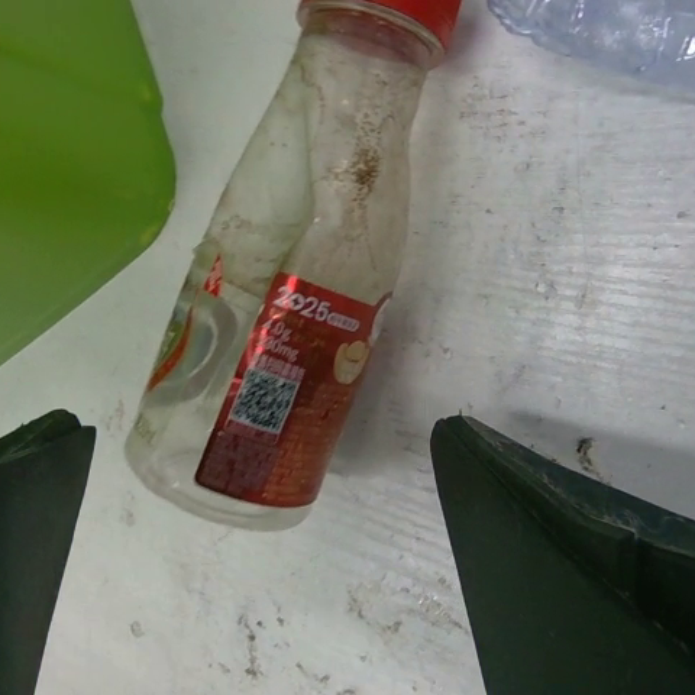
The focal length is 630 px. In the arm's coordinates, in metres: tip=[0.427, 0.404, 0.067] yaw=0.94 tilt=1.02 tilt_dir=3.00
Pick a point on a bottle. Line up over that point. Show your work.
Bottle: at (274, 329)
Going straight down, the gripper lands at: (259, 423)
Gap right in the picture ~ 0.005 m
Gap up in the picture ~ 0.022 m
Picture right, in the arm's axes = (cos(yaw), sin(yaw)) = (cos(0.94), sin(0.94)) = (0.590, 0.808)
Picture up, in the arm's axes = (-sin(yaw), cos(yaw)) = (-0.808, 0.590)
Move = gap right * picture right + gap up * picture up = 0.005 * (0.590, 0.808) + 0.022 * (-0.808, 0.590) = (-0.015, 0.017) m
Goal = tip + move = (0.427, 0.404) + (-0.015, 0.017) = (0.412, 0.421) m
Distance to move = sqrt((-0.015)**2 + 0.017**2) = 0.023 m
Already lined up (within 0.02 m)? 0.023 >= 0.02, so no
